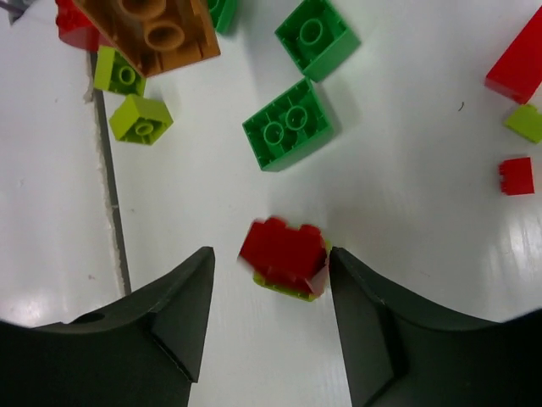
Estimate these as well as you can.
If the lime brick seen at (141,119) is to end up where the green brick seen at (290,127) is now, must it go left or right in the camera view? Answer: right
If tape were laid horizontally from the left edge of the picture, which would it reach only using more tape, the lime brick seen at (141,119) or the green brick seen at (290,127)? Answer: the green brick
